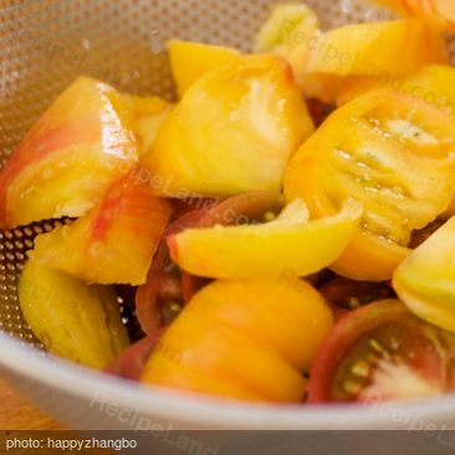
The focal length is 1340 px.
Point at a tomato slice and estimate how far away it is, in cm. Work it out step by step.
Position in the image: (382, 175)
Edges: (332, 267), (424, 103)
Apparent size = sqrt((424 - 332)**2 + (267 - 103)**2) = 188 px
Real size ~ 5.6 cm
Distance from the camera = focal length * real size / apparent size = 1340 * 5.6 / 188 = 39.9 cm
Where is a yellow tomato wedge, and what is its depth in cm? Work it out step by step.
Position in the image: (266, 244)
Edges: (174, 259), (356, 231)
Apparent size = sqrt((356 - 174)**2 + (259 - 231)**2) = 184 px
Real size ~ 4.9 cm
Distance from the camera = focal length * real size / apparent size = 1340 * 4.9 / 184 = 35.7 cm
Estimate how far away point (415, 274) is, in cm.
36.1
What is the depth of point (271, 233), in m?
0.360
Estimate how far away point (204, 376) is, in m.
0.343
